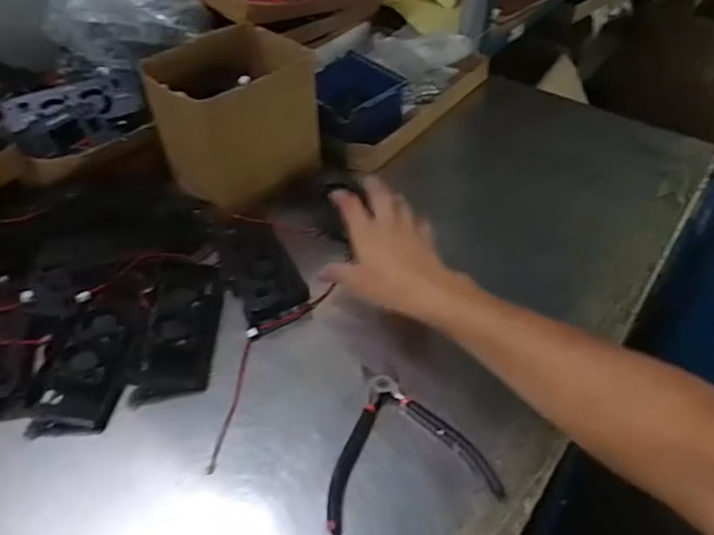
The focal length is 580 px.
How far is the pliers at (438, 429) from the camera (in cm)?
45.9
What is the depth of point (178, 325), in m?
0.520
